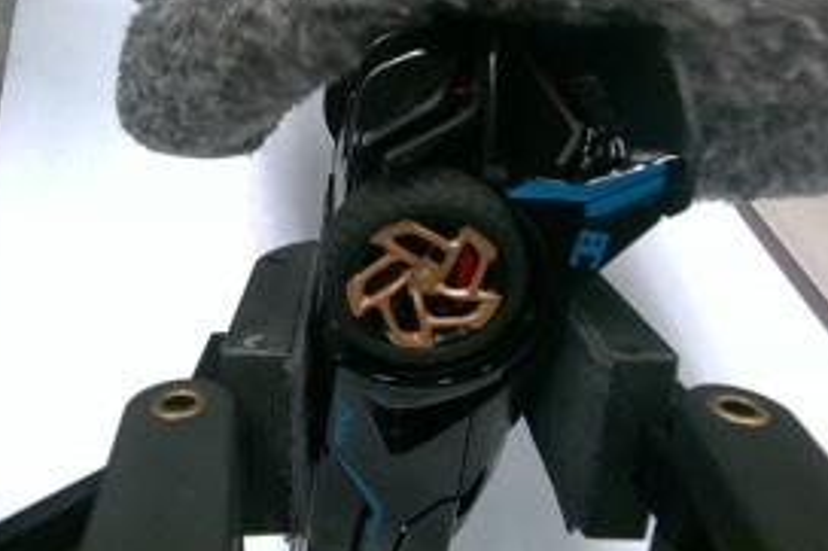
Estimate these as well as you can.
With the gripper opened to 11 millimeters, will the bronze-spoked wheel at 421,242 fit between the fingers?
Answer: No.
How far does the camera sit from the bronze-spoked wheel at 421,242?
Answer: 0.071 meters.
